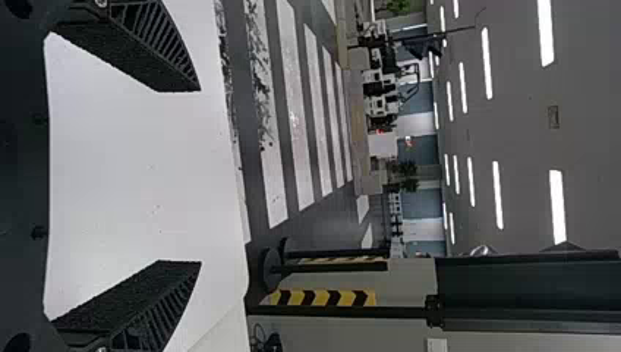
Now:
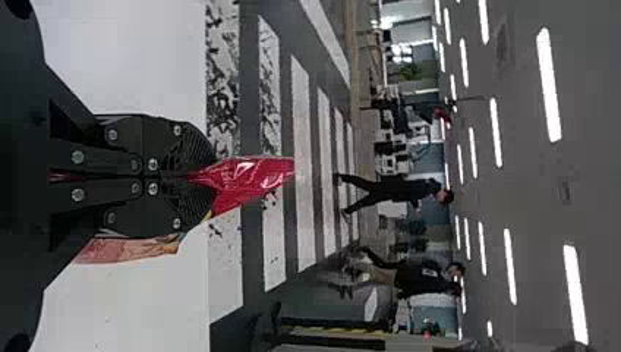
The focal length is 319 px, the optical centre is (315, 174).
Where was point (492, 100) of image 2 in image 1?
[484, 30]
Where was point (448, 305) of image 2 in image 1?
[438, 239]
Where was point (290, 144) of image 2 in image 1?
[281, 84]
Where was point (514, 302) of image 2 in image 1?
[501, 227]
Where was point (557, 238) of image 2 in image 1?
[543, 165]
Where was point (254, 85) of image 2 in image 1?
[239, 20]
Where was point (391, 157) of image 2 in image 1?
[381, 98]
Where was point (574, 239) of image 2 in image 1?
[561, 164]
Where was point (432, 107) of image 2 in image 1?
[422, 42]
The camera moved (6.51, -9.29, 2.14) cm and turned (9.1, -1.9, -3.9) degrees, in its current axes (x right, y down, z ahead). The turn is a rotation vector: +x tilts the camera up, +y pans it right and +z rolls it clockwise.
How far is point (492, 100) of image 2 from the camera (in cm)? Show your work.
Same point in image 1: (484, 30)
Lens distortion: small
Corrected for the turn = (484, 30) rotated by (-9.1, 1.9, 3.9) degrees = (496, 97)
Disparity in x = 496 - 492 = 4 px, too small to triangulate
Estimated depth ~ 585.7 cm
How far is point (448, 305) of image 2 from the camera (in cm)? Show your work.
Same point in image 1: (438, 239)
Lens distortion: small
Corrected for the turn = (438, 239) rotated by (-9.1, 1.9, 3.9) degrees = (450, 305)
Disparity in x = 450 - 448 = 2 px, too small to triangulate
Estimated depth ~ 1345.5 cm
